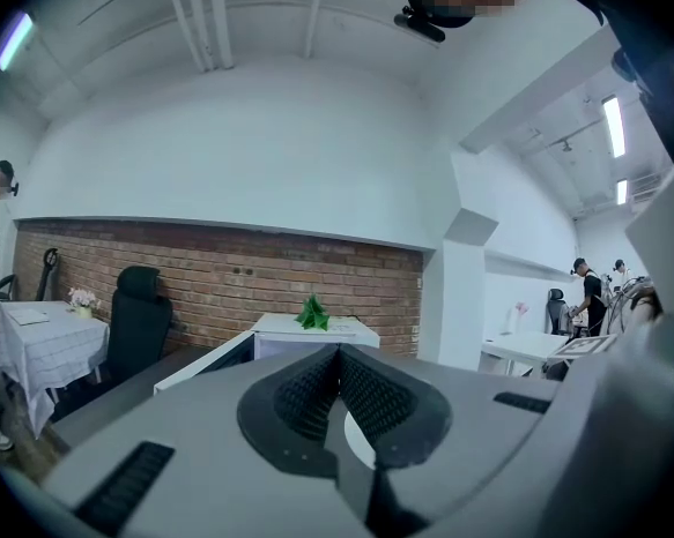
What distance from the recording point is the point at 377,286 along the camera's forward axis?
1007 millimetres

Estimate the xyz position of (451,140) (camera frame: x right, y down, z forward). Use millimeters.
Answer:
(750, -837, 849)

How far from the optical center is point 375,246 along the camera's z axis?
1024 mm

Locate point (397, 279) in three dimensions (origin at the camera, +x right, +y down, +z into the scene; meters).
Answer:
(0.370, 0.070, 1.041)

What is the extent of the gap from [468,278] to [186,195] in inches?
65.42

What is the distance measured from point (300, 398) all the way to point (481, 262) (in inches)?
53.47

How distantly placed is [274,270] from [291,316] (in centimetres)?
27.7

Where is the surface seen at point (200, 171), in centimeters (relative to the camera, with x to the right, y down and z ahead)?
(-70.9, -49.9, 69.0)

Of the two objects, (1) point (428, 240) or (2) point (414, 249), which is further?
(2) point (414, 249)

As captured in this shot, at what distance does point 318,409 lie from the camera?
8.5cm

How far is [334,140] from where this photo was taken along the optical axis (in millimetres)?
872

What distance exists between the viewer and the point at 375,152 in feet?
3.04

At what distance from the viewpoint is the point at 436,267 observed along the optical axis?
970 mm

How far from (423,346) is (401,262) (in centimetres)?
55.5

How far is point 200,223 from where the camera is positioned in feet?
2.38

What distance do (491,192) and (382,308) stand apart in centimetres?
109.4

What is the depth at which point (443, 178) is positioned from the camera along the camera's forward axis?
90.3 centimetres

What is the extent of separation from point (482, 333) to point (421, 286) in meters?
0.55

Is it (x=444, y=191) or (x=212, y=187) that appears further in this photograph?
(x=444, y=191)

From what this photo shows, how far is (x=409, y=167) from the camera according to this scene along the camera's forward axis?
0.98 m

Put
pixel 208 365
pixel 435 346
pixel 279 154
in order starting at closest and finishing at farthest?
pixel 208 365 → pixel 279 154 → pixel 435 346

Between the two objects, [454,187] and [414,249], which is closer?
[454,187]

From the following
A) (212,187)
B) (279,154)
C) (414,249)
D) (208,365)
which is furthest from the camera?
(414,249)
